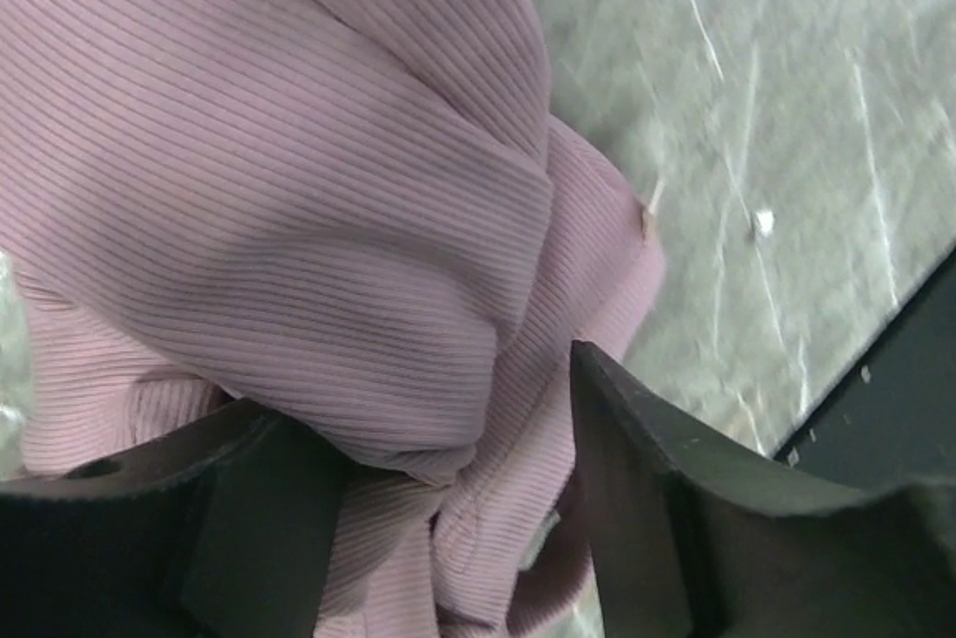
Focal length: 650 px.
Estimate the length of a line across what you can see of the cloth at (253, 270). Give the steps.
True size ≈ 14.7 cm
Endpoints: (17, 270), (661, 270)
Apparent size = 661 - 17 = 644 px
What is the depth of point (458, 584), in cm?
15.2
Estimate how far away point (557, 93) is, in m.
0.17
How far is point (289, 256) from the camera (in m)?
0.11
